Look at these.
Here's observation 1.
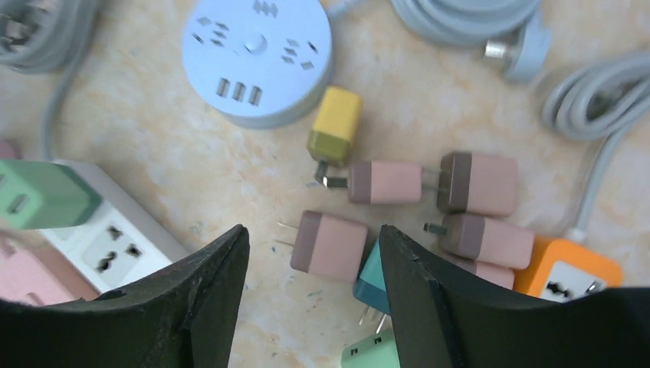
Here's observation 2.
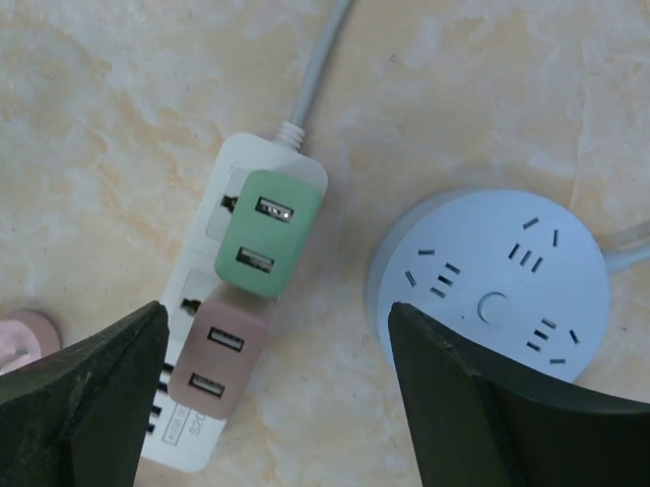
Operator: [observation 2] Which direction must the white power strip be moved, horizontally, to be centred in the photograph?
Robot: right
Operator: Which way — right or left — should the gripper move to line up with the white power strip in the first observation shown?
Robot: left
